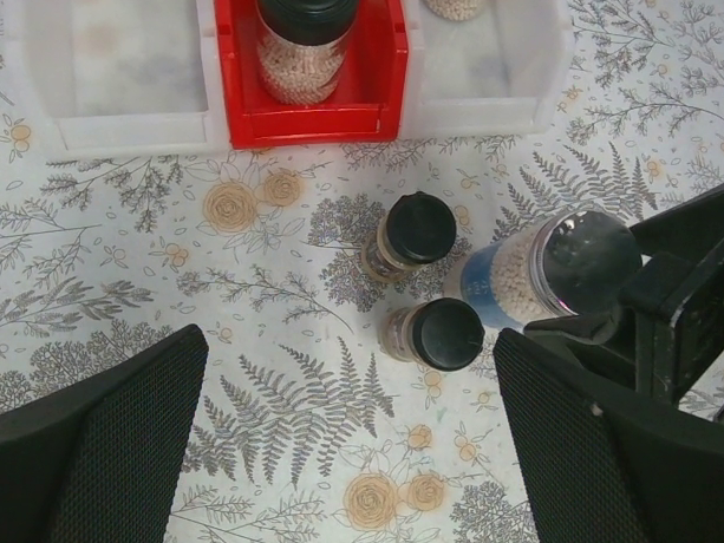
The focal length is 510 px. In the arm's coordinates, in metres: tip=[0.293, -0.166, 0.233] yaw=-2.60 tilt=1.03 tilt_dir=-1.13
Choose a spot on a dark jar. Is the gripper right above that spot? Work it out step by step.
Dark jar: at (410, 242)
Where the gripper would land: (306, 344)
Offset right in the image ~ 0.051 m
Offset up in the image ~ 0.056 m
Image right, in the arm's axes = (cos(yaw), sin(yaw)) = (cos(-2.60), sin(-2.60)) = (-0.857, -0.516)
Image up, in the arm's axes = (-sin(yaw), cos(yaw)) = (0.516, -0.857)
Move = offset right * image right + offset up * image up = 0.051 * (-0.857, -0.516) + 0.056 * (0.516, -0.857) = (-0.015, -0.074) m
New position = tip + move = (0.293, -0.166) + (-0.015, -0.074) = (0.278, -0.240) m
Distance to move = sqrt((-0.015)**2 + (-0.074)**2) = 0.076 m
Lined up (within 0.02 m)? 0.076 >= 0.02, so no
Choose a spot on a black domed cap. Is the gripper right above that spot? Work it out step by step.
Black domed cap: at (306, 10)
Where the gripper would land: (306, 344)
Offset right in the image ~ -0.010 m
Offset up in the image ~ 0.186 m
Image right, in the arm's axes = (cos(yaw), sin(yaw)) = (cos(-2.60), sin(-2.60)) = (-0.857, -0.516)
Image up, in the arm's axes = (-sin(yaw), cos(yaw)) = (0.516, -0.857)
Move = offset right * image right + offset up * image up = -0.010 * (-0.857, -0.516) + 0.186 * (0.516, -0.857) = (0.105, -0.154) m
New position = tip + move = (0.293, -0.166) + (0.105, -0.154) = (0.398, -0.320) m
Distance to move = sqrt(0.105**2 + (-0.154)**2) = 0.186 m
Lined up (within 0.02 m)? 0.186 >= 0.02, so no
